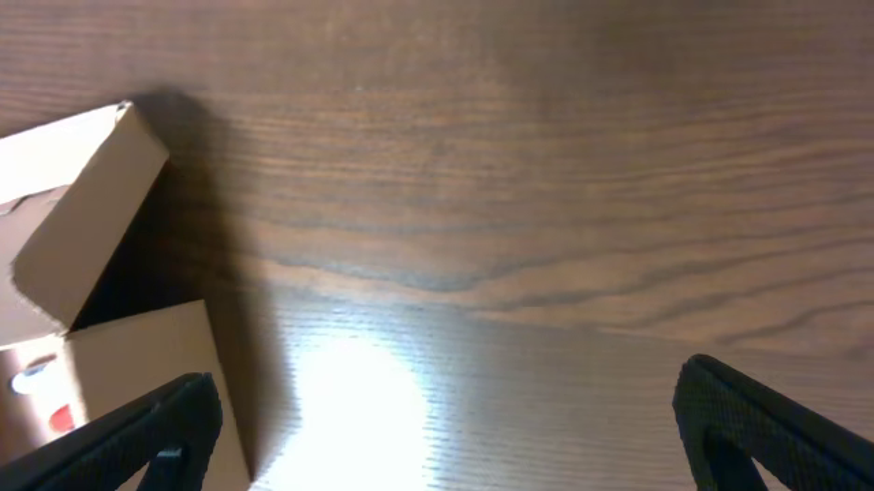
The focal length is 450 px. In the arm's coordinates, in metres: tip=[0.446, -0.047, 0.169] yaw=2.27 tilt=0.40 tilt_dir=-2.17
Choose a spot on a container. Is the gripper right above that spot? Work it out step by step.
Container: pixel (123, 368)
Spot straight below the gripper: (467, 288)
Gap right in the image ≈ -0.171 m
Gap up in the image ≈ -0.035 m
Image right, in the arm's axes = (cos(yaw), sin(yaw)) = (cos(2.27), sin(2.27)) = (-0.644, 0.765)
Image up, in the arm's axes = (-sin(yaw), cos(yaw)) = (-0.765, -0.644)
Move = gap right × image right + gap up × image up = -0.171 × (-0.644, 0.765) + (-0.035) × (-0.765, -0.644) = (0.137, -0.108) m
Target = tip + move = (0.446, -0.047) + (0.137, -0.108) = (0.583, -0.155) m
Length of the move = √(0.137² + (-0.108)²) = 0.174 m
Lined up (within 0.02 m)? 0.174 ≥ 0.02, so no
